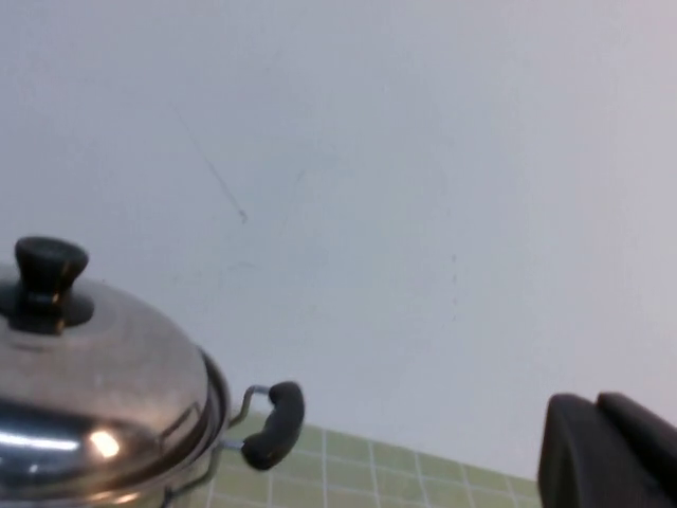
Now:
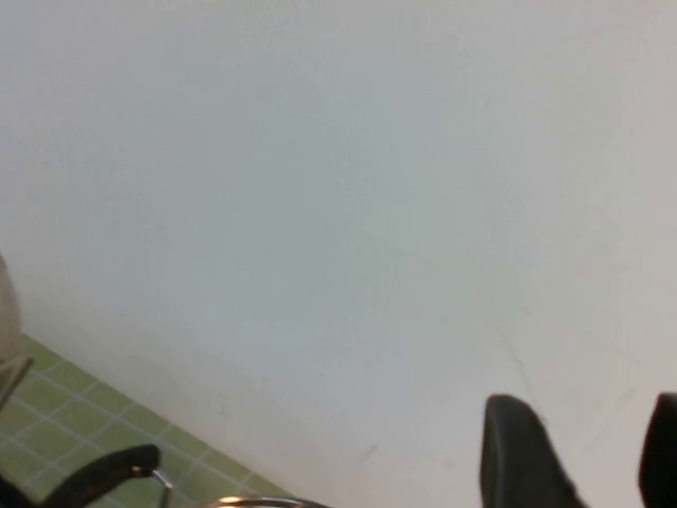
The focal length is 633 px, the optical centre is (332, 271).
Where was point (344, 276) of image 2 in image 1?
[38, 103]
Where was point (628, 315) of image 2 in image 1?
[282, 98]
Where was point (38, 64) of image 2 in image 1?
out of view
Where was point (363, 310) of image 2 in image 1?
[63, 135]
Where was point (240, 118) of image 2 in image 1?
out of view
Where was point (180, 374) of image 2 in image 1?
out of view
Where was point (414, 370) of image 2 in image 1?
[122, 186]
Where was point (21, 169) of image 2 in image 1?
out of view
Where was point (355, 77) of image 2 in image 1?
out of view
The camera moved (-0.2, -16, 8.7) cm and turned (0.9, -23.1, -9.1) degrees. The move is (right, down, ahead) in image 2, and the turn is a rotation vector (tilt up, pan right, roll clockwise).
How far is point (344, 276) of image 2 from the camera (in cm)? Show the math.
In image 1: (38, 103)
Lens distortion: small
Without the rotation = (38, 103) rotated by (-0.9, 23.1, 9.1) degrees = (338, 106)
Parallax in y = 106 - 276 = -170 px
Pixels from centre = 106 - 271 = -165 px
Depth = (focal length × move down - pixels from centre × move ahead) / parallax = (633 × (-16) - (-165) × 8.7) / (-170) = (-10128 - (-1435.5)) / (-170) = -8692.5 / (-170) = 51.1 cm
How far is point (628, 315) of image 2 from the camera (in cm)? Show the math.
In image 1: (282, 98)
Lens distortion: small
Without the rotation = (282, 98) rotated by (-0.9, 23.1, 9.1) degrees = (573, 114)
Parallax in y = 114 - 315 = -201 px
Pixels from centre = 114 - 271 = -157 px
Depth = (focal length × move down - pixels from centre × move ahead) / parallax = (633 × (-16) - (-157) × 8.7) / (-201) = (-10128 - (-1365.9)) / (-201) = -8762.1 / (-201) = 43.6 cm
